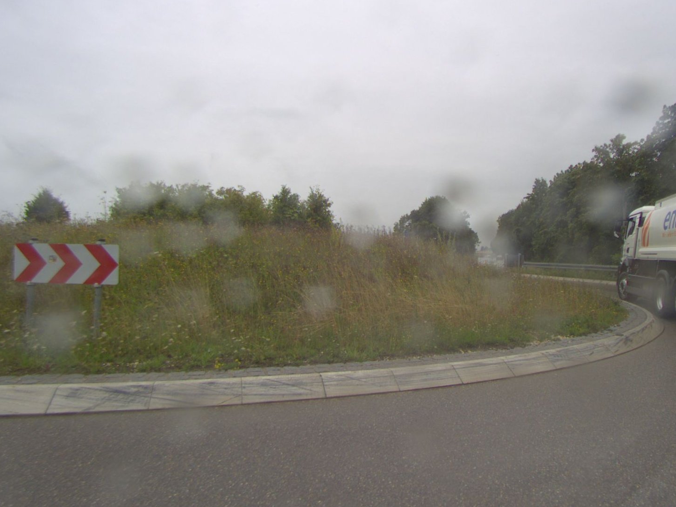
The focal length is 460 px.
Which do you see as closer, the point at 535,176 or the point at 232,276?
the point at 232,276

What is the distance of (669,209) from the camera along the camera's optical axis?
8.76 meters

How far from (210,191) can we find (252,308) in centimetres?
1006

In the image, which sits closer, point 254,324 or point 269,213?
point 254,324

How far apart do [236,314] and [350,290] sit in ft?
7.07

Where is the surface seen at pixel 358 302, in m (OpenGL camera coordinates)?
(0.35, -0.80, -7.77)

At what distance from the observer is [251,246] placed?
9.84 metres

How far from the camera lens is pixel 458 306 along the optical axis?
8.07 m

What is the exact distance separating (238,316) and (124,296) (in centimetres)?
151

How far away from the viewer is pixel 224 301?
7.39 meters

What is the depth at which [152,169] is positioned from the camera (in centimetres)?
627

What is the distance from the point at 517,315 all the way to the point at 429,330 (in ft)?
8.08

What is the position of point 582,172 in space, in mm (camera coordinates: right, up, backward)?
(23491, 7437, -43034)

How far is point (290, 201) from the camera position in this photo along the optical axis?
14.8 meters

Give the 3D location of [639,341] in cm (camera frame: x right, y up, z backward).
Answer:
(490, -138, -725)

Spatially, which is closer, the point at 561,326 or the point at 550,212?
the point at 561,326

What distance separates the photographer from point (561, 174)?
5462 centimetres

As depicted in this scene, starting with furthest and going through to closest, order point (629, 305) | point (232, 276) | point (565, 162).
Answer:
1. point (565, 162)
2. point (629, 305)
3. point (232, 276)

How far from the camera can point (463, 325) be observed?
6.55m

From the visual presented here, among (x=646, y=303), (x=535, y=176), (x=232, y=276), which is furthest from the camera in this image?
(x=535, y=176)

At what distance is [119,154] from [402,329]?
14.5ft

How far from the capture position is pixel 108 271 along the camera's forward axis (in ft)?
20.0

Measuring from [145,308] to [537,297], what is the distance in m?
7.68
